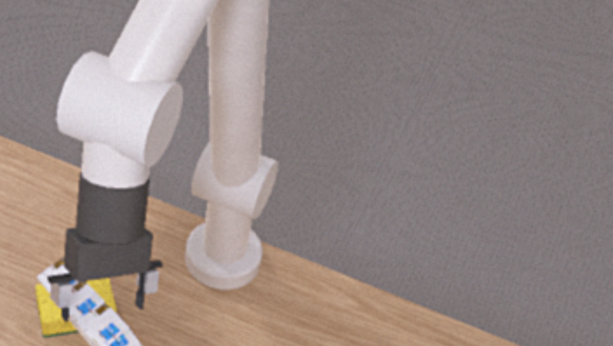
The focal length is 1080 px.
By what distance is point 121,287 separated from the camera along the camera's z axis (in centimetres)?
158.4

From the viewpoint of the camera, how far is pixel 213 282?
5.239ft

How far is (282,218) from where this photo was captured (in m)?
2.94

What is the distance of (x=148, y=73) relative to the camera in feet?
3.36

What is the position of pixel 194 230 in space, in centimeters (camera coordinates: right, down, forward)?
(-17.0, 8.7, 163.9)

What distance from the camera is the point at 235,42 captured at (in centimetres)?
120.7

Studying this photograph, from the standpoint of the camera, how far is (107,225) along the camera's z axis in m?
1.06

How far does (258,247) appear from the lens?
1.63 m

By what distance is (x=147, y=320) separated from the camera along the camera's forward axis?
1551 millimetres

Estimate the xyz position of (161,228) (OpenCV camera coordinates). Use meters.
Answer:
(-0.225, 0.087, 1.674)

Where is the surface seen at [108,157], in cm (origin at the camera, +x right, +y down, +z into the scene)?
(-19.1, -1.5, 103.7)

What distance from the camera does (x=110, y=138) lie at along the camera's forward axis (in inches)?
40.20
